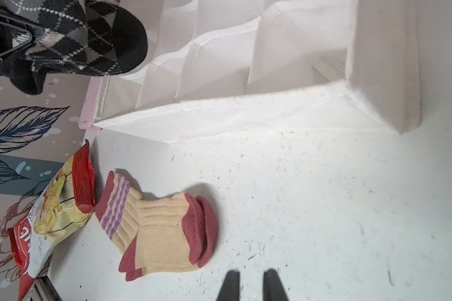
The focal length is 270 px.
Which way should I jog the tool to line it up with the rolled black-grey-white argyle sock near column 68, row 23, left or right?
Left
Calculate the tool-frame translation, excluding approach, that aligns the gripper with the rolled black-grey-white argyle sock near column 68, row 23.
156 mm left, 60 mm up
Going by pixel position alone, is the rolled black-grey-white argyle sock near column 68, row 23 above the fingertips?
Yes
